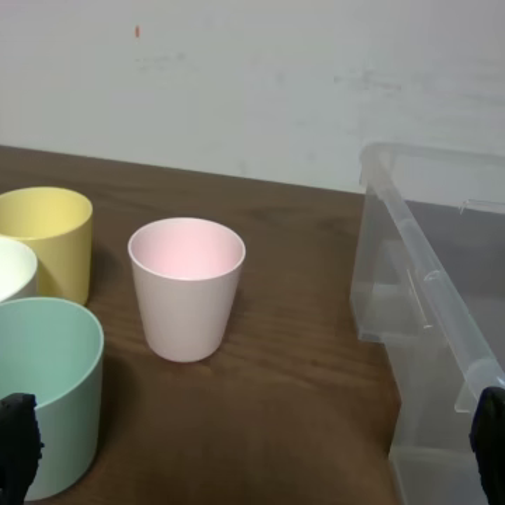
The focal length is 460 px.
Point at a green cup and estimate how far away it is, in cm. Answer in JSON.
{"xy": [24, 348], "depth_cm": 25.4}
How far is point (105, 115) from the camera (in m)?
0.60
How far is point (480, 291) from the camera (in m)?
0.42
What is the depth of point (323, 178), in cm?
60.8
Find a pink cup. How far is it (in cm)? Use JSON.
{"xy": [185, 251], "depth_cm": 34.2}
